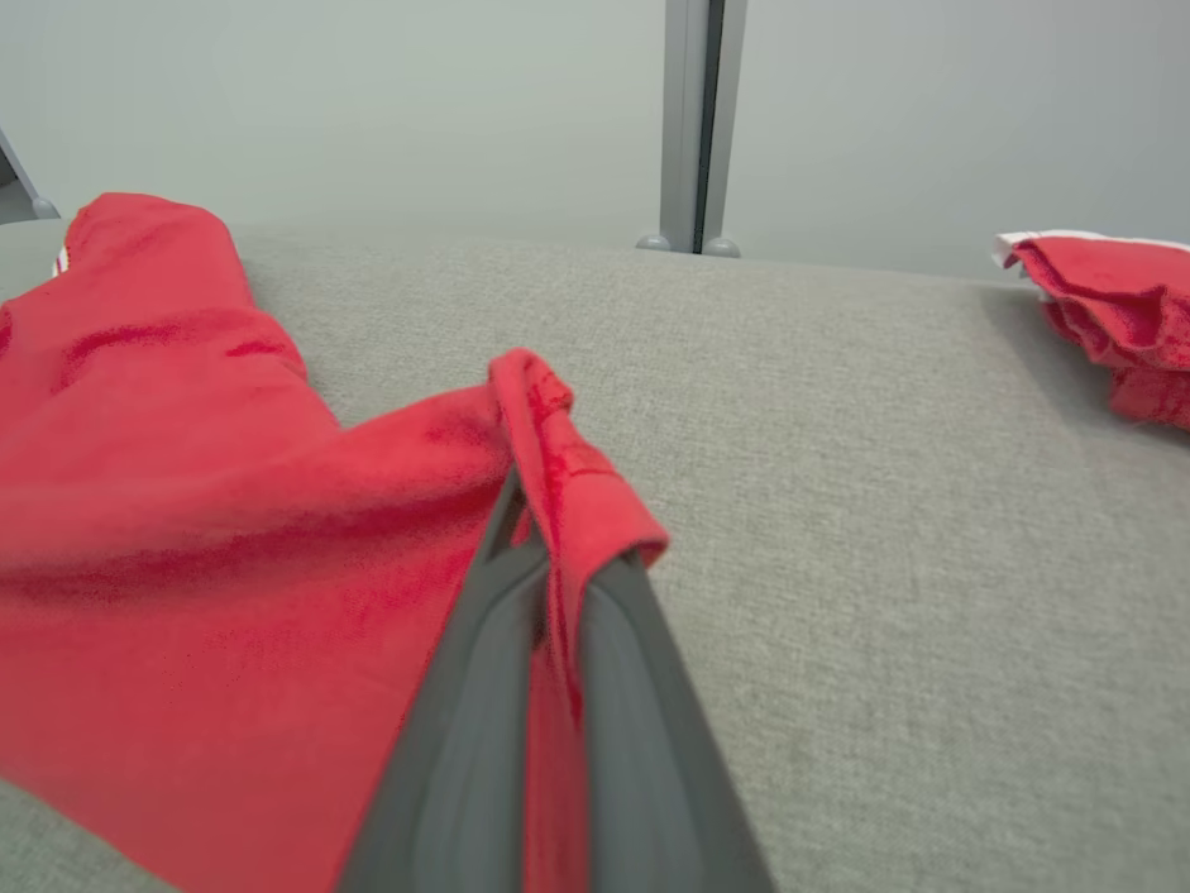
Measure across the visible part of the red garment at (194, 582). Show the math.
Real size ≈ 16.3 cm
Edges: (88, 828), (295, 351)
Size in pixels = √((295 - 88)² + (828 - 351)²) = 520 px
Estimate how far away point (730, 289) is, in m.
0.32
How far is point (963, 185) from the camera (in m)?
0.52
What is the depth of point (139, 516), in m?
0.17
